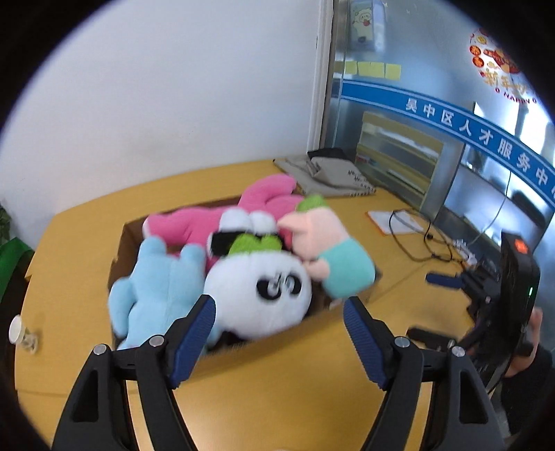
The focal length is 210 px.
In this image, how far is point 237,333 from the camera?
25.4 centimetres

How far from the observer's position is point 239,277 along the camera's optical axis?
10.01 inches

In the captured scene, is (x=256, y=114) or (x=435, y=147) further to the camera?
(x=256, y=114)

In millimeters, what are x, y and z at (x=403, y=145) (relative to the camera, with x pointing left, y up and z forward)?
(-471, 333, 623)

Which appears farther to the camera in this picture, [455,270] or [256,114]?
[256,114]

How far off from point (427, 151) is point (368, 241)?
1.404 feet

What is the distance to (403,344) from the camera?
65mm

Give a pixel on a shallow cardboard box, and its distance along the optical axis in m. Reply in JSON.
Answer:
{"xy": [242, 350], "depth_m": 0.244}

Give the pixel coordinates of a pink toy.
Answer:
[221, 215]

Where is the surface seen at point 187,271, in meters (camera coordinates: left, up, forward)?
(0.122, -0.049, 0.278)

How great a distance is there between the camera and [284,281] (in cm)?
27.4

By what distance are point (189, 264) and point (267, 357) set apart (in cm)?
18.3

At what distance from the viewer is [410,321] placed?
321 millimetres

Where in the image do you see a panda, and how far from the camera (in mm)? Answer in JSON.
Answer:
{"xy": [257, 291], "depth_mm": 254}

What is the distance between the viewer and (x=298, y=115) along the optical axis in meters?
0.875

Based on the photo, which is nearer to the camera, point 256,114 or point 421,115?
point 421,115

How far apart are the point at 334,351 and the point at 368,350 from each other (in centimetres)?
26.9

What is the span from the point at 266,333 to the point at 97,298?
383 mm

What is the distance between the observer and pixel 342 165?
70.5cm

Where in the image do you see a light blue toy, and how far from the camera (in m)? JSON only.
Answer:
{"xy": [156, 284], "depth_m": 0.252}

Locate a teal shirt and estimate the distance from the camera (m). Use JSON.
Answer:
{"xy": [333, 253], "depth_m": 0.312}

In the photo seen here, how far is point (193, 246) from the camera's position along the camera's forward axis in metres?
0.320
